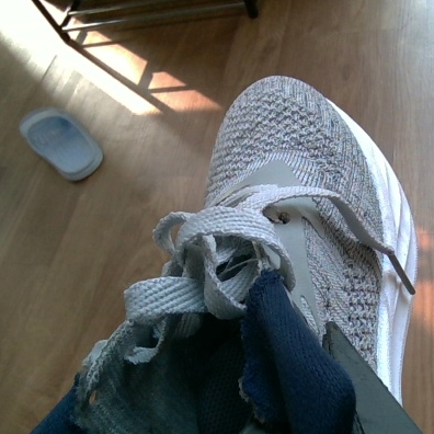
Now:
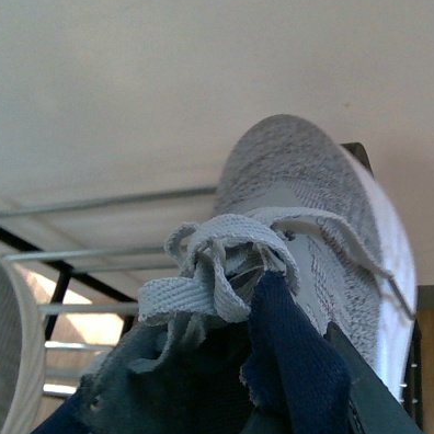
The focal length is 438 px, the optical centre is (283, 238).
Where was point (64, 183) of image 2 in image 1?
out of view
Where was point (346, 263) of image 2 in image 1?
moved
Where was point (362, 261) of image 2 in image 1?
moved
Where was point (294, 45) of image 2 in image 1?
out of view
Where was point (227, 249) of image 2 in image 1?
moved
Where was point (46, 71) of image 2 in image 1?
out of view
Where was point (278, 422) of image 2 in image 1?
on the gripper
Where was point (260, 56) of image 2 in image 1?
out of view
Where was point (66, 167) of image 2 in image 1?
out of view
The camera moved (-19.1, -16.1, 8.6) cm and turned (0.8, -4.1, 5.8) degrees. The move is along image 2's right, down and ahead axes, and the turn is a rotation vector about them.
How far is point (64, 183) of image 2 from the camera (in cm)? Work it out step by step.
In image 1: out of view, so can't triangulate
Estimated depth ≈ 47.2 cm
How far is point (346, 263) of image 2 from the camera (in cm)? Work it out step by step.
In image 1: it moved, so can't triangulate
Estimated depth ≈ 14.8 cm
